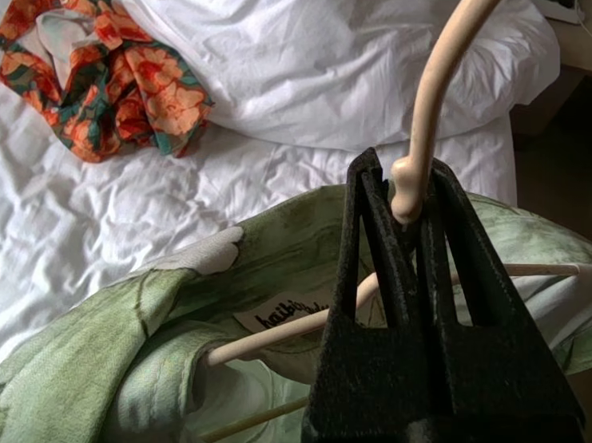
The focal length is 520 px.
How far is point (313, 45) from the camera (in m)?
0.858
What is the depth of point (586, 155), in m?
1.951
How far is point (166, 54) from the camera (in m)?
0.896
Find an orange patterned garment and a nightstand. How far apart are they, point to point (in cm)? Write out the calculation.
Orange patterned garment: pixel (108, 83), depth ~ 82.7 cm
Nightstand: pixel (587, 61), depth ~ 147.9 cm
Gap in the image plane ~ 107.4 cm
Depth gap = 147.9 - 82.7 = 65.2 cm
Distance = sqrt(gap in the image plane**2 + depth gap**2) = sqrt(107.4**2 + 65.2**2) = 125.6 cm
